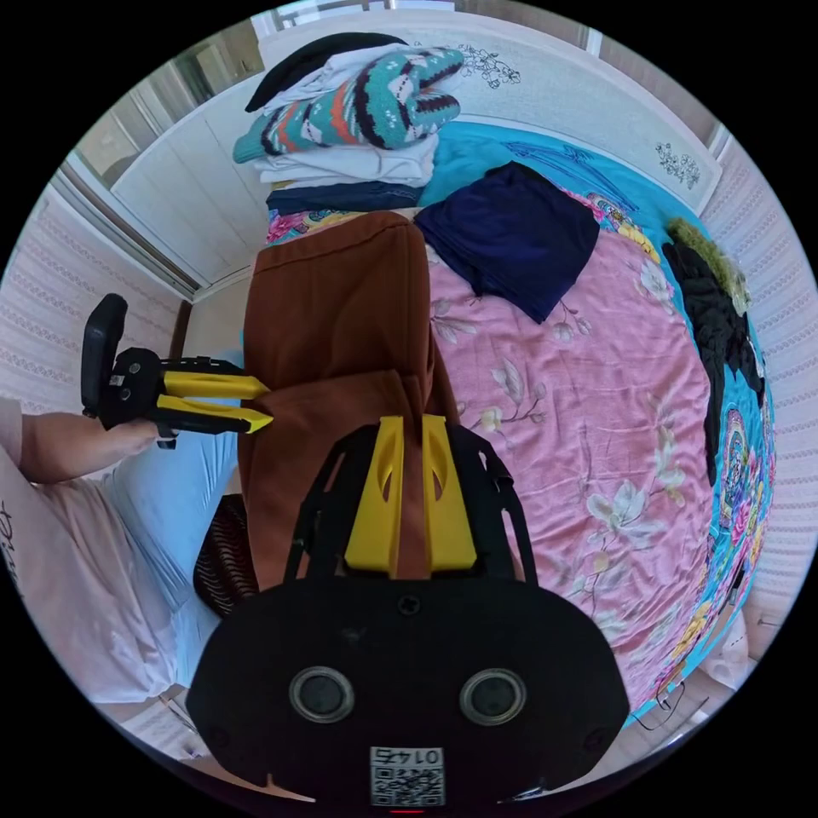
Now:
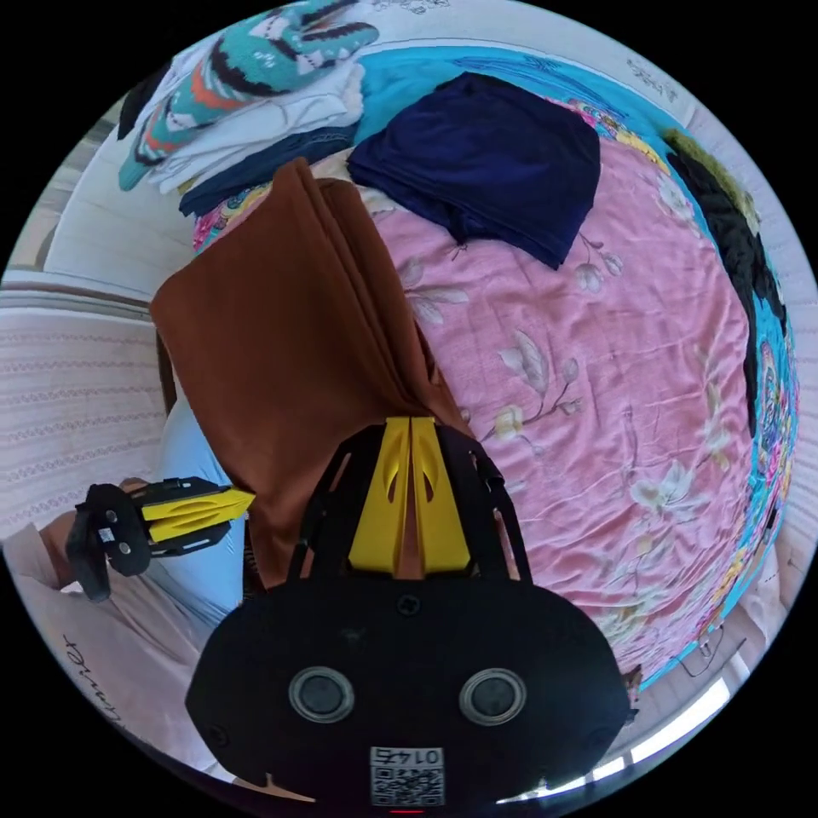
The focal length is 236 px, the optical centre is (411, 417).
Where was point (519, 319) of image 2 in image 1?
[507, 352]
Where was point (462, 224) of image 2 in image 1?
[481, 283]
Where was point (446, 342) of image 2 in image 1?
[455, 356]
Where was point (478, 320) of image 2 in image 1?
[480, 346]
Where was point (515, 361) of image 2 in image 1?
[501, 378]
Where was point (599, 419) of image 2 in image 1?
[560, 432]
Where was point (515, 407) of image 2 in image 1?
[497, 408]
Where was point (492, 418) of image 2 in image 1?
[480, 412]
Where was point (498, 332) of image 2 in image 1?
[492, 357]
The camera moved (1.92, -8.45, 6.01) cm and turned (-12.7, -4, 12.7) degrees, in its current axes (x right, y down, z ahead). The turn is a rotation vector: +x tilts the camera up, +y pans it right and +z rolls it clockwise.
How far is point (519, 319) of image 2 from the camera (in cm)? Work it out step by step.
Match in image 1: (507, 352)
Lens distortion: too large to triangulate
Depth ≈ 18.9 cm
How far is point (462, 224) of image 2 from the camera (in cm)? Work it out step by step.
Match in image 1: (481, 283)
Lens distortion: too large to triangulate
Depth ≈ 18.0 cm
